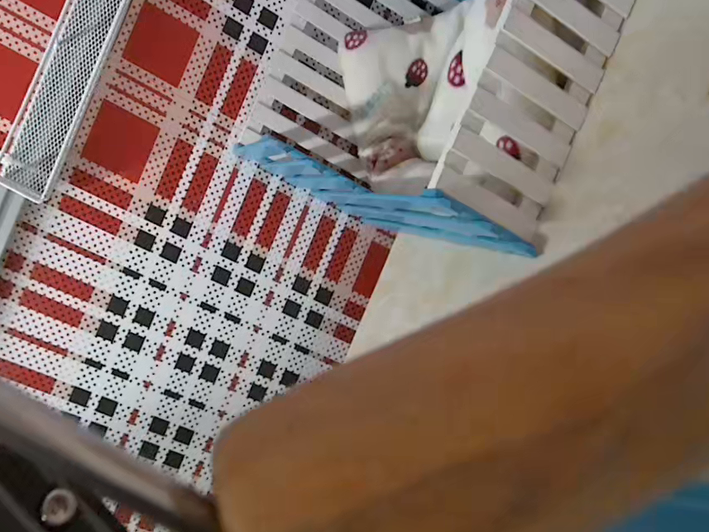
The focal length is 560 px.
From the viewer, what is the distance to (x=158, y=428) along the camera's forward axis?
2.127 ft

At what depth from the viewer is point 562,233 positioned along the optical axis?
480mm

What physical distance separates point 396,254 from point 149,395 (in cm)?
33.6

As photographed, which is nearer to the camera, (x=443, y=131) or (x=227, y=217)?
(x=443, y=131)

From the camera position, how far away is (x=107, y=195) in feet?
1.95

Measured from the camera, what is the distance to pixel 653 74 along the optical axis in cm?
47.0

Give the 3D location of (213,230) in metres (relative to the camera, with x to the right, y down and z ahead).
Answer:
(-0.173, -0.041, 0.655)

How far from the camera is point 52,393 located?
58.8cm

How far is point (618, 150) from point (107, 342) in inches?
20.82

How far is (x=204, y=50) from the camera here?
630 millimetres

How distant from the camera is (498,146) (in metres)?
0.49

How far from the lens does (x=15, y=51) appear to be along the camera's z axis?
0.54 m

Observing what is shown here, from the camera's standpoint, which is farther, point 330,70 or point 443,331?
point 330,70

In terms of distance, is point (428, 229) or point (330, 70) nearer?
point (428, 229)

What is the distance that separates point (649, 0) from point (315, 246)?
0.39m

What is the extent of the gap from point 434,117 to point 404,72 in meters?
0.11

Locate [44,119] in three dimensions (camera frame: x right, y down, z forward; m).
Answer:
(-0.312, -0.138, 0.506)

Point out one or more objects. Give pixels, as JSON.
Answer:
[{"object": "wooden handle", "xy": [601, 358]}]
